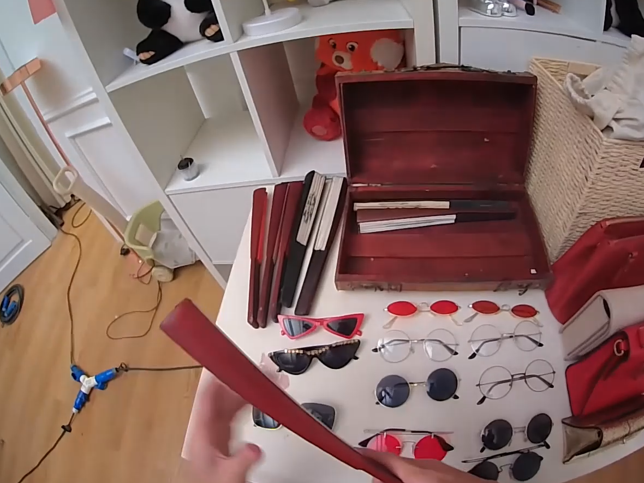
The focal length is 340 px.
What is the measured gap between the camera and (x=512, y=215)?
598 mm

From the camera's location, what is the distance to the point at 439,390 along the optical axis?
1.465ft

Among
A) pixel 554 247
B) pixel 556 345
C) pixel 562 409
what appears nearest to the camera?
pixel 562 409

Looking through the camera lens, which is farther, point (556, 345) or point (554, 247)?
point (554, 247)

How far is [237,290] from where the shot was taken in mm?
607

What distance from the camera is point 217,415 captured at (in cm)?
24.8

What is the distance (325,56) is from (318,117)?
157mm

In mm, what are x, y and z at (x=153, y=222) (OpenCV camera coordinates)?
(-836, -84, 1513)

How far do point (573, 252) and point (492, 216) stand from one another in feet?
0.712

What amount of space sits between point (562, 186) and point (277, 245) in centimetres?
53.9

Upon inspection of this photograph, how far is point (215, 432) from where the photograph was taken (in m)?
0.237

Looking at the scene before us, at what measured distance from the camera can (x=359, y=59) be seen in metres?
0.656

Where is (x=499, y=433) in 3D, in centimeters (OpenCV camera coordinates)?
(26.7, 29.3, 38.9)

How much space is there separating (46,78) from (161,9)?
939mm

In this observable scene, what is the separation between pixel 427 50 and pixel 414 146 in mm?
207

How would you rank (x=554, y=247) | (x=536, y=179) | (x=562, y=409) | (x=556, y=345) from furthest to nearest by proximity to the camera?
(x=536, y=179)
(x=554, y=247)
(x=556, y=345)
(x=562, y=409)

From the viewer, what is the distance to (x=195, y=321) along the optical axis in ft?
0.714

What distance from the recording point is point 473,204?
2.026ft

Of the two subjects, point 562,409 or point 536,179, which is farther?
point 536,179

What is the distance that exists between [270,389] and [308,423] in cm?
3.8

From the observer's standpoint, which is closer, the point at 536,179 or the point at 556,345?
the point at 556,345

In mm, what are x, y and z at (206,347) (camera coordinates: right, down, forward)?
(-80, 75, 215)

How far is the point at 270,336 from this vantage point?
54.3 cm
